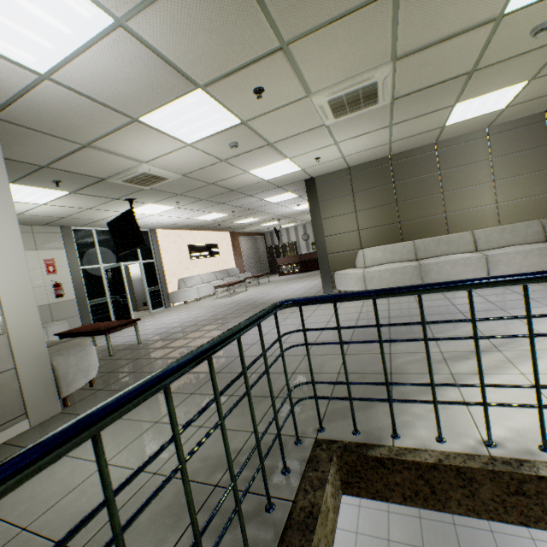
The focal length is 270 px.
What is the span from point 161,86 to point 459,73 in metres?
3.84

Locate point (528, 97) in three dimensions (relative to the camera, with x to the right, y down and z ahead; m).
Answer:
(4.50, -3.11, 4.82)

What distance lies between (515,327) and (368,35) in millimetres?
3559

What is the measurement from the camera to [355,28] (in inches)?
102

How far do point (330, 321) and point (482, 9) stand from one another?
164 inches

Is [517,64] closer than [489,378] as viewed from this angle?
No

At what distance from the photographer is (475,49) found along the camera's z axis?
3219mm

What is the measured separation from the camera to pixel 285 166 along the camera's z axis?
6.23m

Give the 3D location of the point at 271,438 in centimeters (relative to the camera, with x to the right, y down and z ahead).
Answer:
(-2, 121, 199)

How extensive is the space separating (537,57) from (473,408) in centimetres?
467

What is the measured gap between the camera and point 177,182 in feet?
19.8

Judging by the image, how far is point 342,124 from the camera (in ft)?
15.1

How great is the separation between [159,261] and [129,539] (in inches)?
424

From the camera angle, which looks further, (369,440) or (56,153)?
(56,153)

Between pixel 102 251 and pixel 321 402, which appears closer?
pixel 321 402

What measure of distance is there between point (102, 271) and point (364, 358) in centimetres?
903

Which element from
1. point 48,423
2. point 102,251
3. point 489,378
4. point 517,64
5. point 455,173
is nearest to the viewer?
point 489,378

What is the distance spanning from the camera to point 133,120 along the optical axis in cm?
346

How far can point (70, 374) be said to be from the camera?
324 cm

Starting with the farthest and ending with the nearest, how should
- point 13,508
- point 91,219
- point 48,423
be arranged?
point 91,219 > point 48,423 > point 13,508

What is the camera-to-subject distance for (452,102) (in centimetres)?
449

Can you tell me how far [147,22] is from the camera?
2158mm

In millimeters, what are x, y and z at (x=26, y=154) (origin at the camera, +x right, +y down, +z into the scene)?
(-3414, -1645, 3773)
